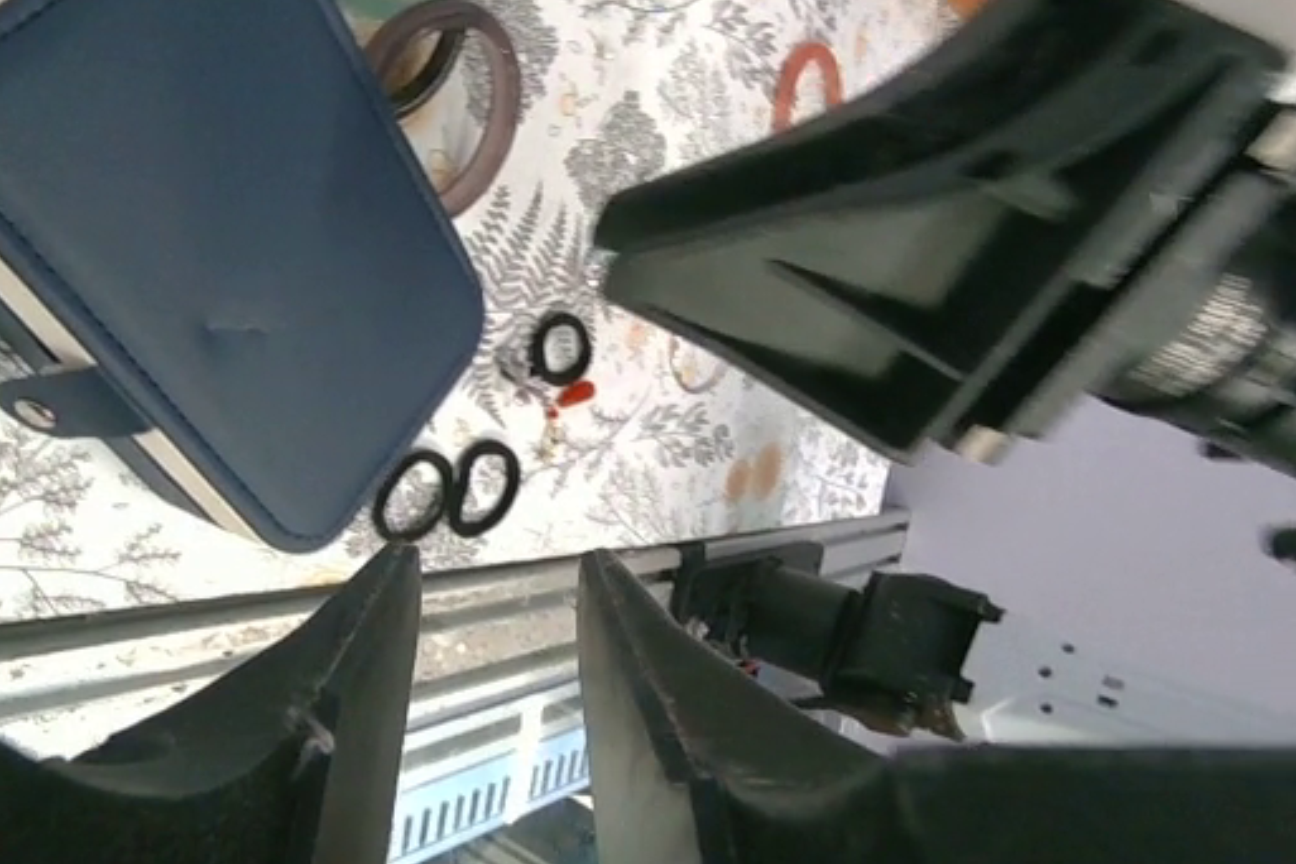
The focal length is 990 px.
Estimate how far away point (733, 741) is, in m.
0.08
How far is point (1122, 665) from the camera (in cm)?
48.8
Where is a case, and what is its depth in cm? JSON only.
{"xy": [130, 135], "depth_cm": 21.3}
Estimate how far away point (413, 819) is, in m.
0.42
